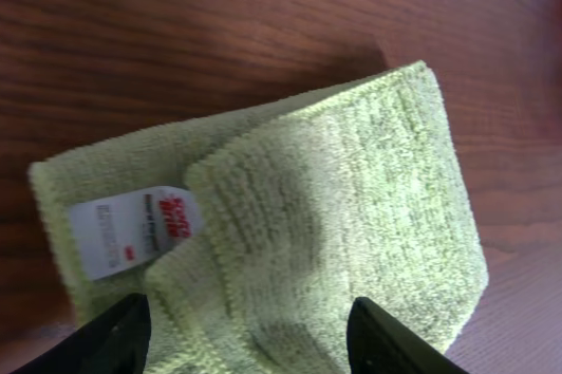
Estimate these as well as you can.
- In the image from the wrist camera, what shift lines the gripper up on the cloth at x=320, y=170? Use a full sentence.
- Centering the claw on the cloth at x=320, y=170 means moving it 2.5 cm right and 2.9 cm up.
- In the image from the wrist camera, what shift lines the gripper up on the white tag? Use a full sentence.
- Centering the claw on the white tag means moving it 3.0 cm left and 2.4 cm up.
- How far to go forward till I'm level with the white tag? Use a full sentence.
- The axial distance from the jaws to the white tag is 0.7 cm.
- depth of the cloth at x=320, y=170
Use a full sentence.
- From the viewpoint of this photo, the cloth at x=320, y=170 is 11.2 cm away.
